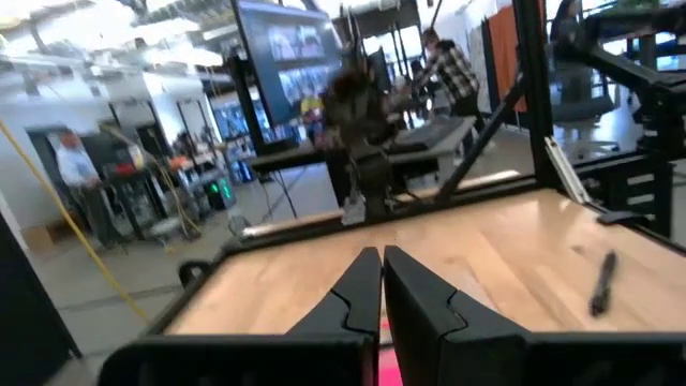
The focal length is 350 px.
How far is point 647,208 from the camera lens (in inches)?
27.30

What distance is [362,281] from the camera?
0.079 m

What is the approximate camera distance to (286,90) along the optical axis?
1.233 meters

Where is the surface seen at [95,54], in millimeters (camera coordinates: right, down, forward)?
(-3003, -1709, 4124)

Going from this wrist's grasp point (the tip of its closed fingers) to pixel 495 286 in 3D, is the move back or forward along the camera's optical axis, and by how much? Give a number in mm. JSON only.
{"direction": "forward", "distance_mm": 340}

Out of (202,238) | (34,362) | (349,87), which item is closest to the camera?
(349,87)

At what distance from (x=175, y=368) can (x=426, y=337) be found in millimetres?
45

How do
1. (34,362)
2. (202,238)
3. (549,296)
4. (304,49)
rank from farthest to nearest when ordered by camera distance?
(202,238) → (34,362) → (304,49) → (549,296)

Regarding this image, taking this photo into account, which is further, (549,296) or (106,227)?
(106,227)

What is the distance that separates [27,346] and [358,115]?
2.265m

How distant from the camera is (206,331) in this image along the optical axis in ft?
1.708

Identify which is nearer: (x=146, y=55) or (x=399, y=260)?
(x=399, y=260)

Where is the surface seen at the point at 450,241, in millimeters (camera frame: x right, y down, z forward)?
(180, 78, 596)

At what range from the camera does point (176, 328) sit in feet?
1.814

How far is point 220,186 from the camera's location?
407.2 cm

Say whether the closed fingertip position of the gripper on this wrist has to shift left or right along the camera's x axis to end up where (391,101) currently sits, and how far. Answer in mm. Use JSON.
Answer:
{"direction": "right", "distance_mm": 64}

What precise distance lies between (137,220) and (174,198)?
0.439m

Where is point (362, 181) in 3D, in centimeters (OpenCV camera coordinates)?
(3.7, -3.2, 75.8)

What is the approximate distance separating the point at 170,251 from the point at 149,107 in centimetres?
207.5

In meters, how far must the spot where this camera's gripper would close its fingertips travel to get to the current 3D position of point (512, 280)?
0.412

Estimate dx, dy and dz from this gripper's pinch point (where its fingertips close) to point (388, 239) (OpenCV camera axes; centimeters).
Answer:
(7.2, 6.4, 55.9)

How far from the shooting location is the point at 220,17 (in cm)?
429.5

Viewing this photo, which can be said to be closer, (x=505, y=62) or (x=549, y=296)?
(x=549, y=296)

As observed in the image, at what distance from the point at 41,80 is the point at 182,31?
165.3cm

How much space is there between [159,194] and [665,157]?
4.058 meters

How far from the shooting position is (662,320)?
1.092 ft

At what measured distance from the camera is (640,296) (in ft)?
1.207
